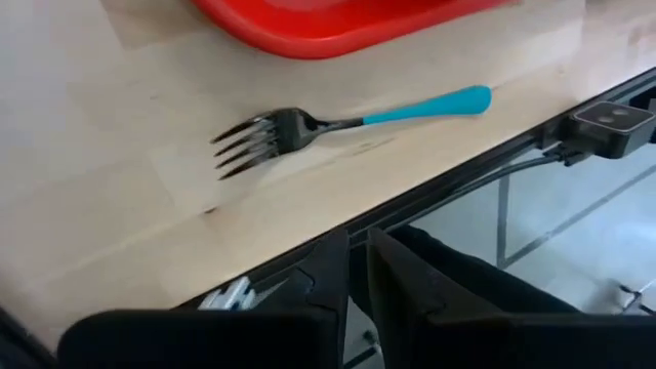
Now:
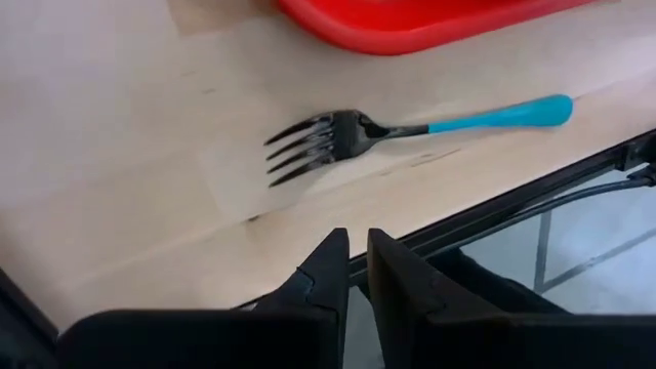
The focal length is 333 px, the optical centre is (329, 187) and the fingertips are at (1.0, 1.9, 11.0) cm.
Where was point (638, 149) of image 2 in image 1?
[552, 129]
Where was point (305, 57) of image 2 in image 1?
[243, 63]
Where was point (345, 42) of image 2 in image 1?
[277, 49]
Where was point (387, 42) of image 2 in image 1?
[315, 48]
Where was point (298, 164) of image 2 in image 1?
[244, 159]
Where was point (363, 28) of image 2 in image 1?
[292, 36]
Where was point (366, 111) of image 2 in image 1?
[305, 108]
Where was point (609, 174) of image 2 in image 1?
[531, 152]
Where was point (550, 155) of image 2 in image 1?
[477, 138]
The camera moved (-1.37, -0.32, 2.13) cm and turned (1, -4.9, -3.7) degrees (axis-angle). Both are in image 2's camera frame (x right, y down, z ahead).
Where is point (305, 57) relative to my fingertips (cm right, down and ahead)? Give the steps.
In image 1: (243, 63)
Lens distortion: small, but the point shifts too little to triangulate reliably
Depth by eye ≈ 15.0 cm
Right of the camera = (x − centre x) × depth ÷ focal length = (305 − 329) × 15.0 ÷ 333 = -1.1 cm
Down from the camera = (y − centre y) × depth ÷ focal length = (57 − 187) × 15.0 ÷ 333 = -5.9 cm
From the fingertips = (right, down, depth) − fingertips = (-1.1, -5.9, 15.0) − (1.0, 1.9, 11.0) = (-2.1, -7.8, 4.0) cm
Between the fingers? no
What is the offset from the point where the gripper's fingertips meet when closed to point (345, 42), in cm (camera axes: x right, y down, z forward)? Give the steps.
In image 1: (277, 49)
Lens distortion: small
With the camera's turn undone = (277, 49) rotated by (-1, 4.9, 3.7) degrees = (315, 55)
Disparity in x = 315 − 345 = -30 px
Pixels from centre = 315 − 329 = -14 px
Depth = (focal length × move right − pixels from centre × move ahead) ÷ disparity = (333 × (-1.37) − (-14) × 2.13) ÷ (-30) = (-456.21 − (-29.82)) ÷ (-30) = -426.39 ÷ (-30) = 14.2 cm
Right of the camera = (x − centre x) × depth ÷ focal length = (345 − 329) × 14.2 ÷ 333 = 0.7 cm
Down from the camera = (y − centre y) × depth ÷ focal length = (42 − 187) × 14.2 ÷ 333 = -6.2 cm
From the fingertips = (right, down, depth) − fingertips = (0.7, -6.2, 14.2) − (1.0, 1.9, 11.0) = (-0.3, -8.1, 3.2) cm
Between the fingers? no
